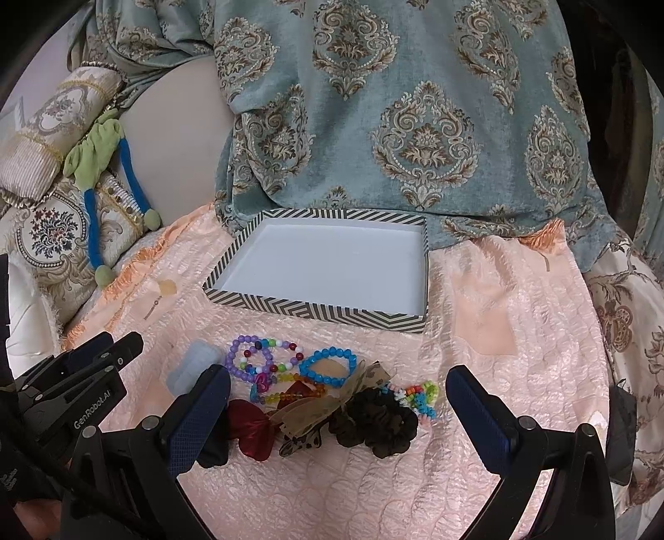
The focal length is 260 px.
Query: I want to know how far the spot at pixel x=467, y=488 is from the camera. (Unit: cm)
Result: 16.5 centimetres.
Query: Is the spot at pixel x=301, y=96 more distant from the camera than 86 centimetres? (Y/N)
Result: N.
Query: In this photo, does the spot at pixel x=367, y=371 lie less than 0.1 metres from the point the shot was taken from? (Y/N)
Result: N.
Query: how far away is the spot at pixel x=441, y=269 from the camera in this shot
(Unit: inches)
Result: 14.4 inches.
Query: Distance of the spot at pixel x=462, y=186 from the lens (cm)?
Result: 41.6 centimetres.
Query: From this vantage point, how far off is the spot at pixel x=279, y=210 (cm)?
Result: 49.2 centimetres.
